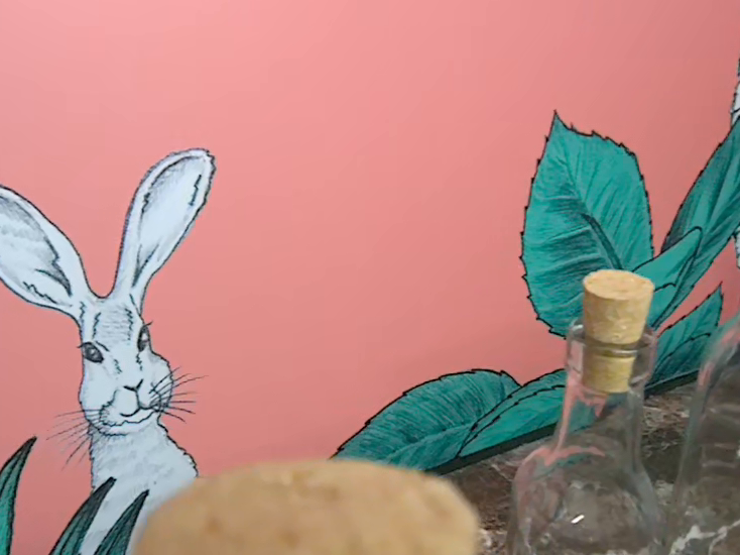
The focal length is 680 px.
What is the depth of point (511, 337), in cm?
62.5
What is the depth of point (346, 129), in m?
0.48
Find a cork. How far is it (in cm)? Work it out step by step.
Position in the image: (615, 291)
Edge pixels: (596, 389), (621, 271)
Size in the image = √((621 − 596)² + (389 − 271)²) = 121 px
Real size ≈ 3.9 cm
Distance = focal length × real size / size in the image = 680 × 3.9 / 121 = 21.9 cm
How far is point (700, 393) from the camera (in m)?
0.37
